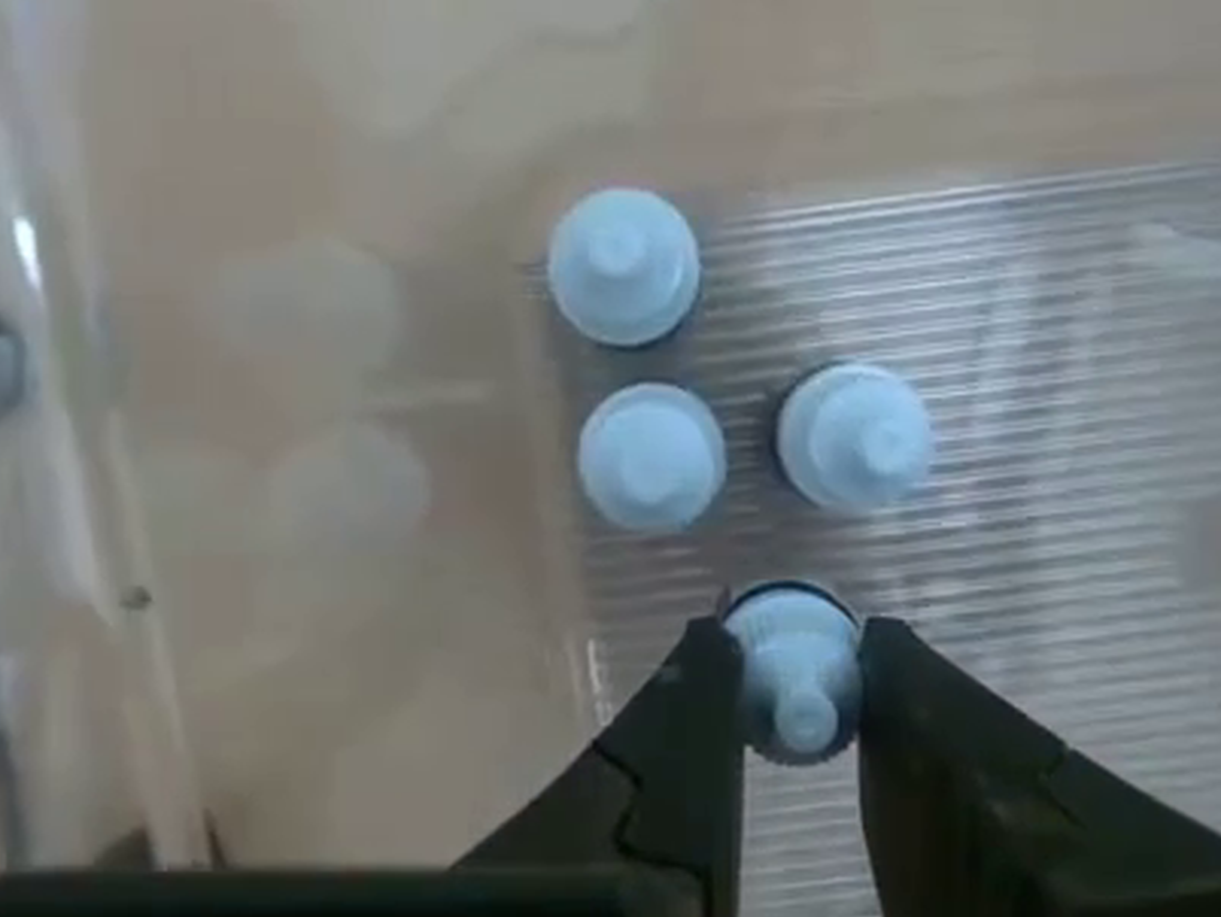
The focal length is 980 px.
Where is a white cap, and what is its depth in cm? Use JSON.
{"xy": [648, 438], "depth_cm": 12.2}
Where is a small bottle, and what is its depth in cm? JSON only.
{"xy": [851, 426], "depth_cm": 12.7}
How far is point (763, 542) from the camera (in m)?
0.149
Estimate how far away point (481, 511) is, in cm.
14.7
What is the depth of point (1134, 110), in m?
0.142
